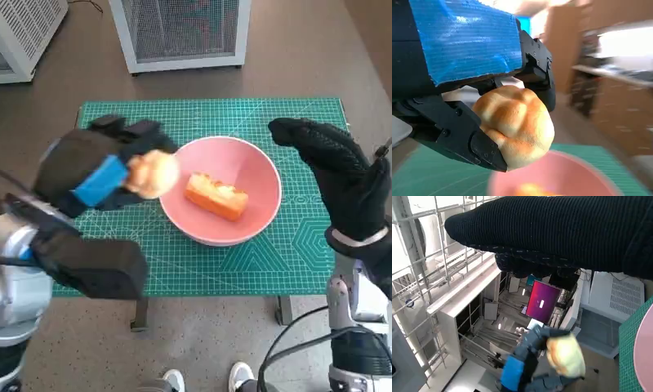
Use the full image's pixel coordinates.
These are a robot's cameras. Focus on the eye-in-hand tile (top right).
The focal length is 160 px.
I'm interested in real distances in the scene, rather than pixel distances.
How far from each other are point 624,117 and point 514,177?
6.313ft

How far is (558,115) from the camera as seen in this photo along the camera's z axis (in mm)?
2681

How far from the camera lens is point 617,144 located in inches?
72.86

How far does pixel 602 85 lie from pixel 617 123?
60.2cm

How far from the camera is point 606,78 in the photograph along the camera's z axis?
2.173 metres

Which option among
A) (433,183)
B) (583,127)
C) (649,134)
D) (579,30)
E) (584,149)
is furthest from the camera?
(579,30)

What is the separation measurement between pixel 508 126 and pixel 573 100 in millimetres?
3133

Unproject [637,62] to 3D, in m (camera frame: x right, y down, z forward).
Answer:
(1.588, -0.500, 2.180)

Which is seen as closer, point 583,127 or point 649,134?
point 649,134

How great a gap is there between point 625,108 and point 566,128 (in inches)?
29.40

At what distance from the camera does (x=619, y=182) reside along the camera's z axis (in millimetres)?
405

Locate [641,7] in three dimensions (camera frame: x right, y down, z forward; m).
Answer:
(1.533, -1.178, 2.040)

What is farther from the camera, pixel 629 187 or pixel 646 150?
pixel 646 150

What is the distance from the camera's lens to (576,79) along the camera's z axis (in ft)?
10.130

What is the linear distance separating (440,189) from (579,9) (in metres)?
3.631

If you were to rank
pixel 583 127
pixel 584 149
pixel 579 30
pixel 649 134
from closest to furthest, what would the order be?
pixel 584 149
pixel 649 134
pixel 583 127
pixel 579 30

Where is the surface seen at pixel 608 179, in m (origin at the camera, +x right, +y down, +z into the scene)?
(0.225, 0.208, 0.411)

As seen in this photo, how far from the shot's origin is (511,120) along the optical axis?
12.1 cm

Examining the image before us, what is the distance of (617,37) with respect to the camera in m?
2.574

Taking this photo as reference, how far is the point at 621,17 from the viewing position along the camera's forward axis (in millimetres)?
2339

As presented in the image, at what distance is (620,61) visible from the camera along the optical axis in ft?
8.126

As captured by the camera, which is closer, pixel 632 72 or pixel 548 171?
pixel 548 171

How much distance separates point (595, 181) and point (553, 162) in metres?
0.081
